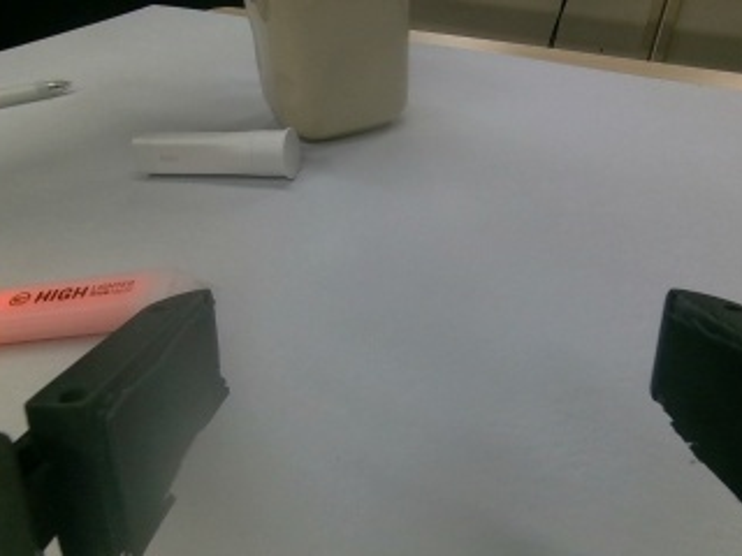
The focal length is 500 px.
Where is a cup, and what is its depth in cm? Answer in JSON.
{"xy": [332, 42], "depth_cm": 27.2}
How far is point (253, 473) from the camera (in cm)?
15.4
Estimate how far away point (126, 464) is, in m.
0.062
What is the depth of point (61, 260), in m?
0.235
